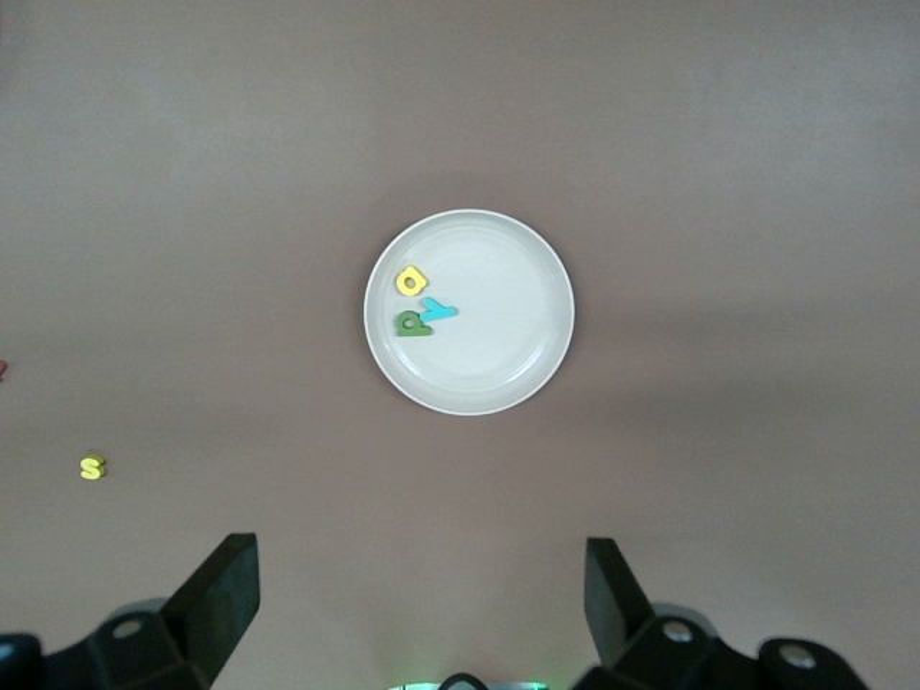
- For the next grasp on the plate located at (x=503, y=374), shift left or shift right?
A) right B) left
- A
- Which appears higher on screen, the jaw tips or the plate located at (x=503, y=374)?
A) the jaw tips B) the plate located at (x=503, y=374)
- B
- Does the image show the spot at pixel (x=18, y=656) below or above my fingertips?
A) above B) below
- B
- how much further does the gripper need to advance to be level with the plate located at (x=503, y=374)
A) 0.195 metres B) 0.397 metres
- B
